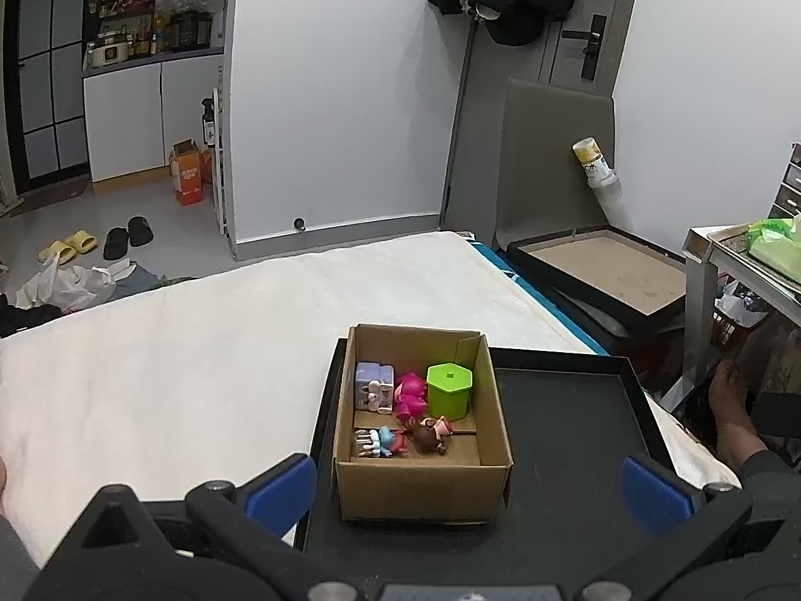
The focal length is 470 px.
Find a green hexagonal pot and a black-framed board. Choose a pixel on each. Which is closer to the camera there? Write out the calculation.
Green hexagonal pot: pixel (449, 390), depth ~ 51.7 cm
Black-framed board: pixel (606, 272), depth ~ 99.7 cm
Compare the depths: 51.7 < 99.7
Closer to the camera: green hexagonal pot
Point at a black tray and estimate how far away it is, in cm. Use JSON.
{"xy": [569, 430], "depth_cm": 57.7}
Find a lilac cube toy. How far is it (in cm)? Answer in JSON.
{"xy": [373, 388], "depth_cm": 52.1}
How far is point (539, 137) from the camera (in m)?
1.041
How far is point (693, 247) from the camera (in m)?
0.611
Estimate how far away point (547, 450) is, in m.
0.547
